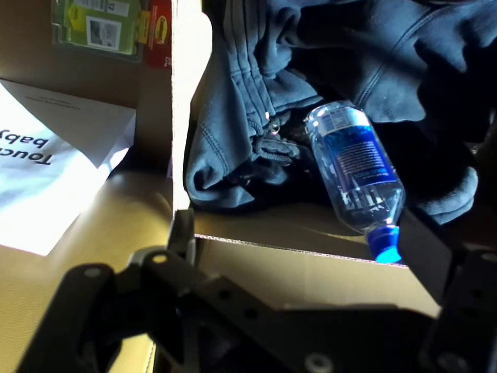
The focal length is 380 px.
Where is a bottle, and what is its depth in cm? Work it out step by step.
Location: (355, 160)
Edge pixels: (330, 102), (394, 263)
Span in pixels = sqrt((394 - 330)^2 + (263 - 102)^2) = 173 px
True span ≈ 18.2 cm
Distance = focal length * true span / span in pixels = 380 * 18.2 / 173 = 40.0 cm
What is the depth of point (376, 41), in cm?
35.4
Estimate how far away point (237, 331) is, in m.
0.080
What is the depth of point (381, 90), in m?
0.376
